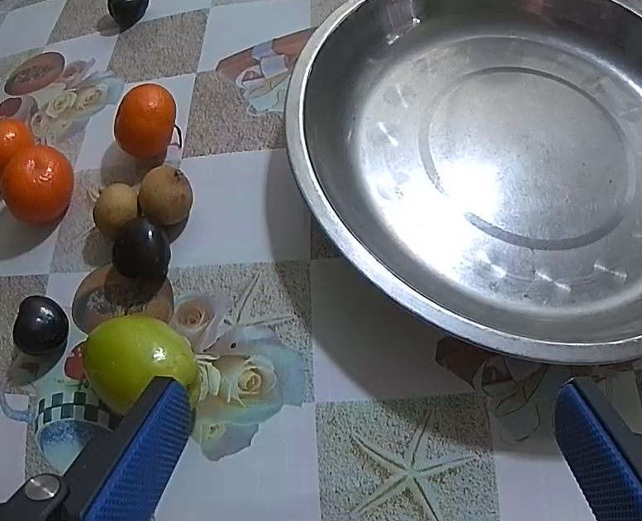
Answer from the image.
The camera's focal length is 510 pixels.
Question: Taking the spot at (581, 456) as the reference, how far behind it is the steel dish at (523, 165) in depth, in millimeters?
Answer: 141 mm

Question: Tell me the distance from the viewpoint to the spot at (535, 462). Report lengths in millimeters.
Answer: 173 mm

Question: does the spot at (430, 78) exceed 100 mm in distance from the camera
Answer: yes

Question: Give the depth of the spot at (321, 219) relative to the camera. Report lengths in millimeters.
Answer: 190 mm

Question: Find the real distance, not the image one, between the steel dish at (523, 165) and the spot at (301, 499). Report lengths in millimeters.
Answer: 182 mm

